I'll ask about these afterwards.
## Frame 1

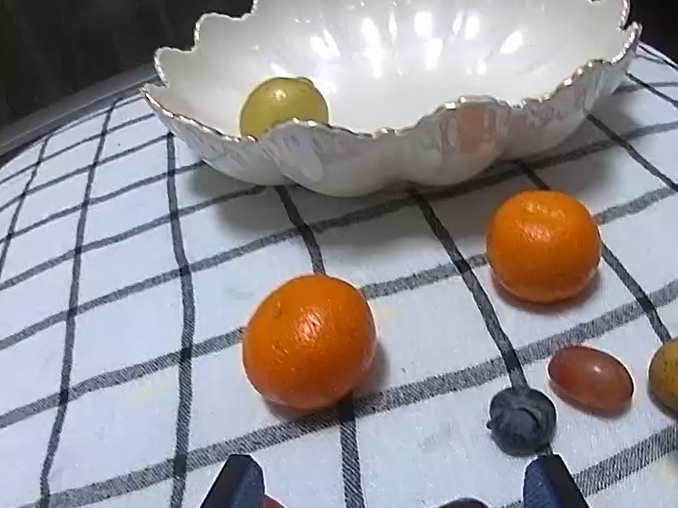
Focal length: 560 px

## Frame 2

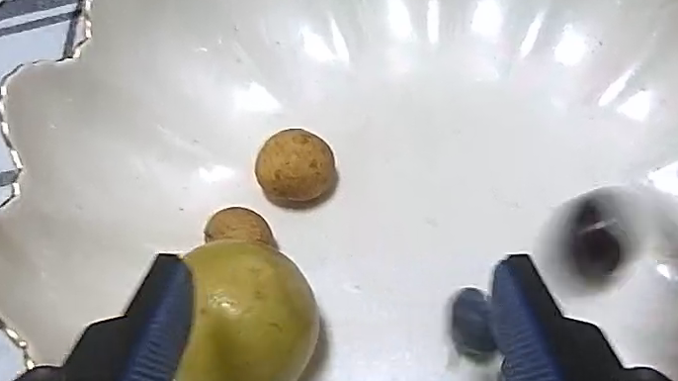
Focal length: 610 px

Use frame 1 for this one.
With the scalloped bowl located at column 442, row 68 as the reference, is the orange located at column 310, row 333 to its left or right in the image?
left
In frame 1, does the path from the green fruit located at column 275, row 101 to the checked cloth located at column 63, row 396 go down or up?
down
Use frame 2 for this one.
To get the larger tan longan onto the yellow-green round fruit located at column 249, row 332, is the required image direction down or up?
down
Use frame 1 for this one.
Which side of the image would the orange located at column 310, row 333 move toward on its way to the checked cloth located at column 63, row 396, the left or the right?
left
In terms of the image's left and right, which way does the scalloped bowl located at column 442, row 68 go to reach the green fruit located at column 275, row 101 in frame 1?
left
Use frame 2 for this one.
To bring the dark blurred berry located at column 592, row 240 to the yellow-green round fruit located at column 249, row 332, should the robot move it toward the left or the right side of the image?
left
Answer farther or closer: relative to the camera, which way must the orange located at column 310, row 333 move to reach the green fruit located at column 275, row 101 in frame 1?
farther
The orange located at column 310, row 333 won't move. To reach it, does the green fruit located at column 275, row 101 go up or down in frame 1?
down
